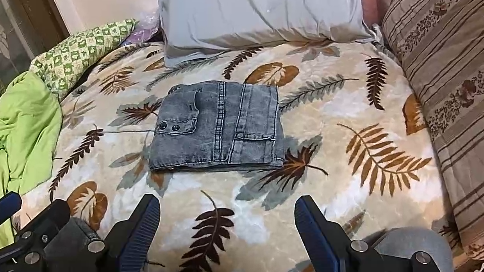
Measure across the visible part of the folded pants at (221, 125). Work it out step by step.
True size ~ 23.1 cm
Edge pixels: (155, 127), (281, 125)
Size in pixels = sqrt((281 - 155)**2 + (127 - 125)**2) = 126 px
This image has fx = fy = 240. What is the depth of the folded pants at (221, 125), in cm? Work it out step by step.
Depth = focal length * true size / size in pixels = 240 * 23.1 / 126 = 44.0 cm
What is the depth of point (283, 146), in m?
0.427
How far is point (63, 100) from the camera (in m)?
0.739
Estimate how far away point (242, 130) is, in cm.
41.4
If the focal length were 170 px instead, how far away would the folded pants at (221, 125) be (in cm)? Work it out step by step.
Depth = focal length * true size / size in pixels = 170 * 23.1 / 126 = 31.2 cm
